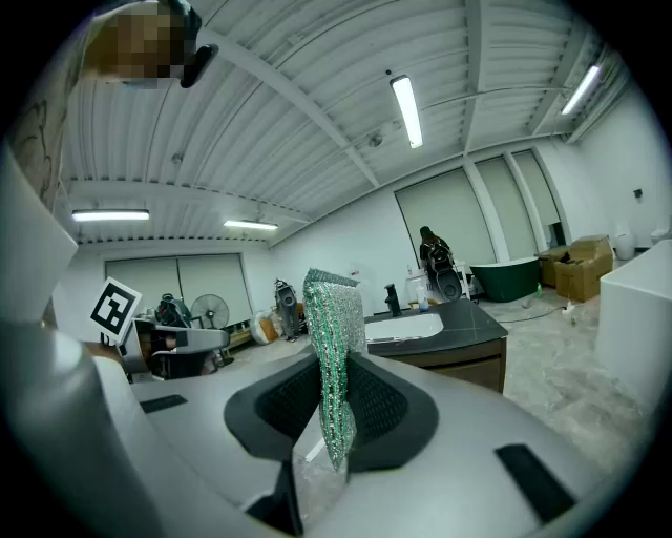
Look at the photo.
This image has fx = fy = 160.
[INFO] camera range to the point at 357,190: 3.31 metres
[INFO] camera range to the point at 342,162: 2.36 metres
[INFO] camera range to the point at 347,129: 1.71 metres
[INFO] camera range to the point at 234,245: 3.97 metres
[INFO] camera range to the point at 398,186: 3.08 metres
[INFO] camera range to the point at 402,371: 0.07 metres
